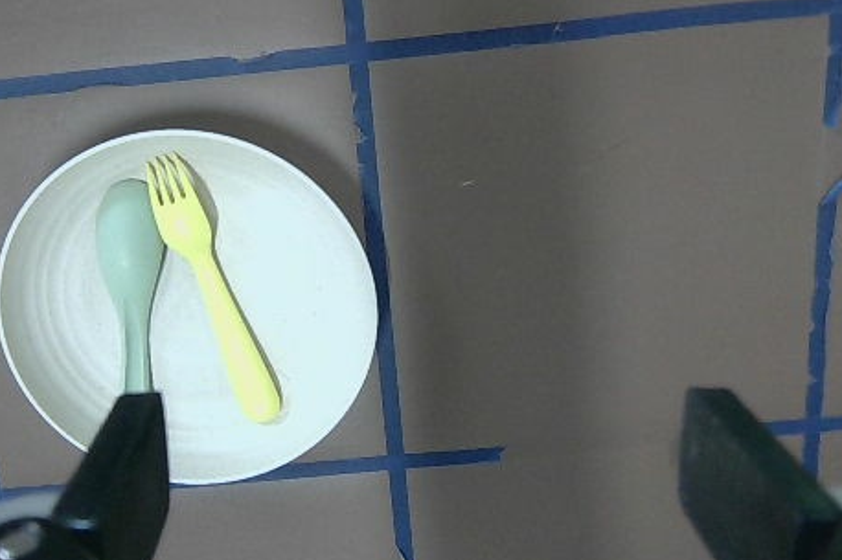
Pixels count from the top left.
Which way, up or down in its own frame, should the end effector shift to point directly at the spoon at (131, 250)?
Down

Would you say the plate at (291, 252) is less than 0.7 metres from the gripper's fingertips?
Yep

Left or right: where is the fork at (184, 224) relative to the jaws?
Left

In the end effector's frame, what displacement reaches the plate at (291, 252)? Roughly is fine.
6 centimetres left, then 5 centimetres down, then 30 centimetres forward

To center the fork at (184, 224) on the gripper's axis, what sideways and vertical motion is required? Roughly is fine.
11 centimetres left, then 3 centimetres down

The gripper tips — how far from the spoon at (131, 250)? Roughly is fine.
31 centimetres

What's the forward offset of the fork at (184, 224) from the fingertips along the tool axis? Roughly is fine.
28 centimetres

